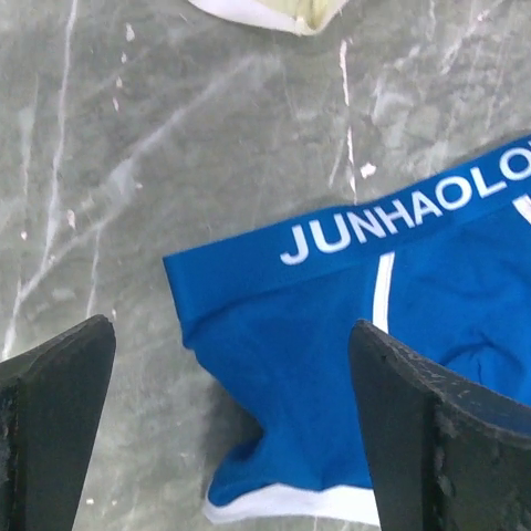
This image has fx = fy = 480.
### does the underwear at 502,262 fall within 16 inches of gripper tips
Yes

